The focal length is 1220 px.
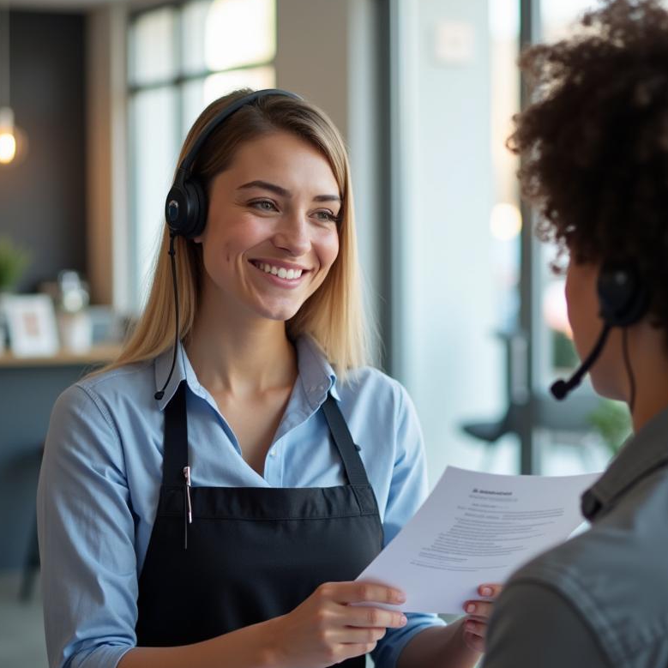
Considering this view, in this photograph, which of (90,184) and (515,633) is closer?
(515,633)

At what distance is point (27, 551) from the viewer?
18.6 ft

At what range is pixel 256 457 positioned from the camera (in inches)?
71.6

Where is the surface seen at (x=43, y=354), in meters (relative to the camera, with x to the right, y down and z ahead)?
(-1.40, 0.10, 5.92)

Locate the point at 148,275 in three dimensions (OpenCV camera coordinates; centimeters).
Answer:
(-32, -10, 209)

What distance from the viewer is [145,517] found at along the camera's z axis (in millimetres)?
1672

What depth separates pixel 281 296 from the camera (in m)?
1.82

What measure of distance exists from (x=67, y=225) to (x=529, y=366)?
511cm

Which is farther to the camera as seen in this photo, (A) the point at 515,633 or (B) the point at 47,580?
(B) the point at 47,580

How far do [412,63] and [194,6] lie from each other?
2714mm

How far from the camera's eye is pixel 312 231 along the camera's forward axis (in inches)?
73.3

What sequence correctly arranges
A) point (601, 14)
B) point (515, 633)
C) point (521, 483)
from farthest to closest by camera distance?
point (521, 483) > point (601, 14) > point (515, 633)

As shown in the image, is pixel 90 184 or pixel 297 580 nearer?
pixel 297 580

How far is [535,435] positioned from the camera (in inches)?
203

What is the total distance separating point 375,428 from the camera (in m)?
1.89

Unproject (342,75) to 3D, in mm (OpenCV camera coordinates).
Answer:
(42, -1254, 5981)

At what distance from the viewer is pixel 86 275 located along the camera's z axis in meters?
9.34

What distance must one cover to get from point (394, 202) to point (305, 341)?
4.05 m

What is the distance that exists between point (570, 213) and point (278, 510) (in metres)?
0.86

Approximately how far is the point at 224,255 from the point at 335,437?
320mm

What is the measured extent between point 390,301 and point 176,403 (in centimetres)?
429

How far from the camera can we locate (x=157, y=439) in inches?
68.3

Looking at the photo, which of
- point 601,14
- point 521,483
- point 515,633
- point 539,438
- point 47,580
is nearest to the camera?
point 515,633
